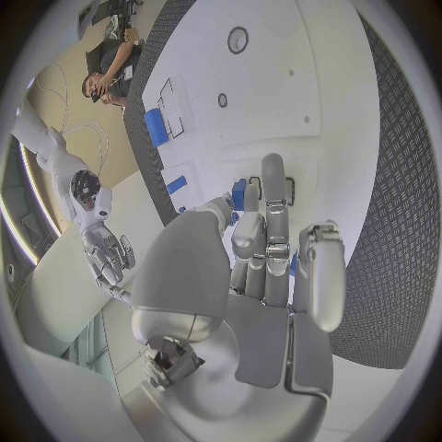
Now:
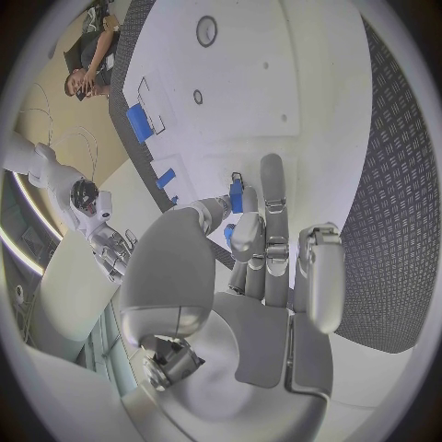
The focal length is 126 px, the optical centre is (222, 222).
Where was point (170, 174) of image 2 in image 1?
[181, 181]
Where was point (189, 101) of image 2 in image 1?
[212, 105]
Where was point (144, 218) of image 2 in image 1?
[145, 233]
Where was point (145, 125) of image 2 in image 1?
[162, 130]
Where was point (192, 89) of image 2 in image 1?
[218, 93]
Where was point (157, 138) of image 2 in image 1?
[172, 144]
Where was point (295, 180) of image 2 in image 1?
[314, 183]
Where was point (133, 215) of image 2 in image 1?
[135, 227]
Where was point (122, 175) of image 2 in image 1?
[129, 186]
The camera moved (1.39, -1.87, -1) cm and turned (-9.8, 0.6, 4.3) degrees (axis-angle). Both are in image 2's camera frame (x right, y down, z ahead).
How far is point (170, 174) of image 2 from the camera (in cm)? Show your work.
Match in image 1: (181, 181)
Lens distortion: too large to triangulate
Depth ≈ 20.5 cm
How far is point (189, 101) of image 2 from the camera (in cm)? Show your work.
Match in image 1: (212, 105)
Lens distortion: too large to triangulate
Depth ≈ 10.5 cm
